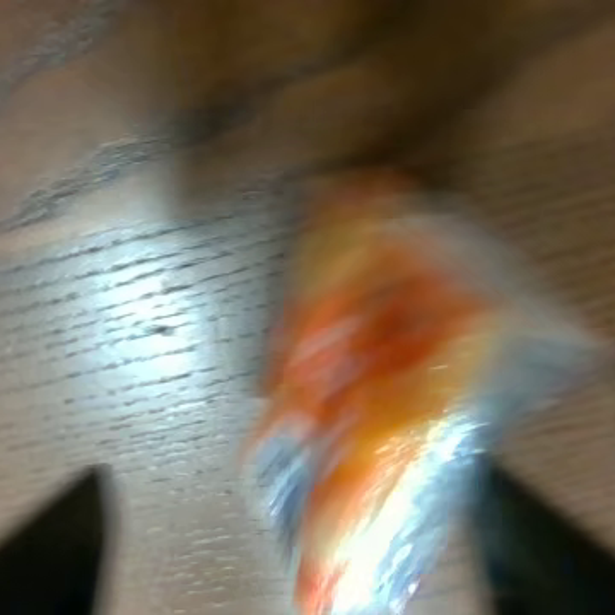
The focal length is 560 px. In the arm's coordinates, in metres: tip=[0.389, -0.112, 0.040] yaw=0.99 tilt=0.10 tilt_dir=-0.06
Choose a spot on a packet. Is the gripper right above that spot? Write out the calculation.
Packet: pixel (422, 351)
Going straight down, the gripper lands at: (269, 344)
Gap right in the picture ~ 0.025 m
Gap up in the picture ~ 0.026 m
Picture right, in the arm's axes = (cos(yaw), sin(yaw)) = (cos(0.99), sin(0.99)) = (0.549, 0.836)
Picture up, in the arm's axes = (-sin(yaw), cos(yaw)) = (-0.836, 0.549)
Move = gap right * picture right + gap up * picture up = 0.025 * (0.549, 0.836) + 0.026 * (-0.836, 0.549) = (-0.008, 0.035) m
New position = tip + move = (0.389, -0.112) + (-0.008, 0.035) = (0.381, -0.077) m
Length of the move = sqrt((-0.008)**2 + 0.035**2) = 0.036 m
Lined up (within 0.02 m)? 0.036 >= 0.02, so no
